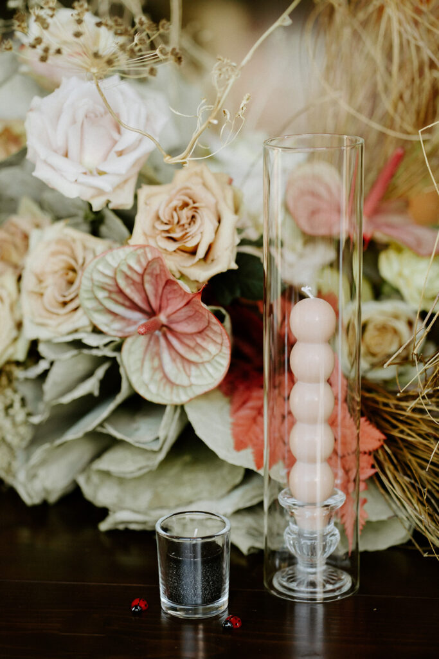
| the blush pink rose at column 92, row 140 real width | 8.9 cm. |
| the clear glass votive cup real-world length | 6.3 cm. |
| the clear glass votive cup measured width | 4.2 cm. |
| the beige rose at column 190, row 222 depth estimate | 76.0 cm. |
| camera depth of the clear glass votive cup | 66.0 cm. |
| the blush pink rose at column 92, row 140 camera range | 76.4 cm. |
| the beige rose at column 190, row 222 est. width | 6.9 cm. |
